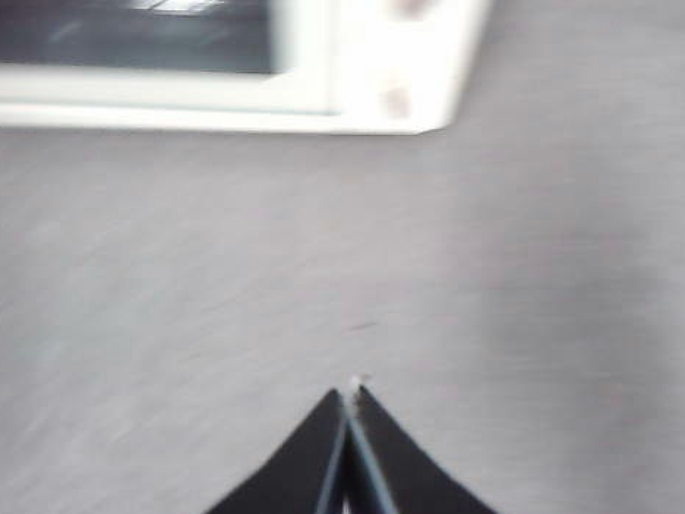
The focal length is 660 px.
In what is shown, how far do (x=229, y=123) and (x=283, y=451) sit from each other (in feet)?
1.152

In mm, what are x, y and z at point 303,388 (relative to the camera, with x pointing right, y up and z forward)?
(-23, -77, 384)

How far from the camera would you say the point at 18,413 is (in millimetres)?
371

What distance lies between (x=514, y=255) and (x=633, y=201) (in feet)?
0.312

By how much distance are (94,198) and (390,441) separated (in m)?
0.373

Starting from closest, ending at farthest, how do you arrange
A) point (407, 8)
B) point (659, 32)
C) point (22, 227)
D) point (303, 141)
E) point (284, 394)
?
1. point (407, 8)
2. point (284, 394)
3. point (22, 227)
4. point (303, 141)
5. point (659, 32)

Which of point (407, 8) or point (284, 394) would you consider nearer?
point (407, 8)

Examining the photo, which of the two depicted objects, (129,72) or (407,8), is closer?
(407,8)

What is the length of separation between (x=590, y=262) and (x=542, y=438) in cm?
12.1

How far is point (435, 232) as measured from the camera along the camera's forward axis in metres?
0.431

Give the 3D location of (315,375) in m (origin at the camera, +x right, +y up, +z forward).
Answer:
(-0.016, -0.070, 0.387)

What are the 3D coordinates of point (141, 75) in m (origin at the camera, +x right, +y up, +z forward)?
(-0.117, 0.106, 0.392)

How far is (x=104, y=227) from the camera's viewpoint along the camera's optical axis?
0.422 m

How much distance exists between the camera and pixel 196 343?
1.288 feet

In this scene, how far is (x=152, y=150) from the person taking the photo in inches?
17.62

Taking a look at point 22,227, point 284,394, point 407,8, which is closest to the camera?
point 407,8

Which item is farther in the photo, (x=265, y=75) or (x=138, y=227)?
(x=138, y=227)

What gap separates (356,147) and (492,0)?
176 mm

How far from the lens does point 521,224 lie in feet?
1.433

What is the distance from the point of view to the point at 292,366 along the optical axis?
389 mm

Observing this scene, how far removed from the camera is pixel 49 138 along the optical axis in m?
0.447

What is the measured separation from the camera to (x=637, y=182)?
0.454m

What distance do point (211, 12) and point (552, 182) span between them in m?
0.247
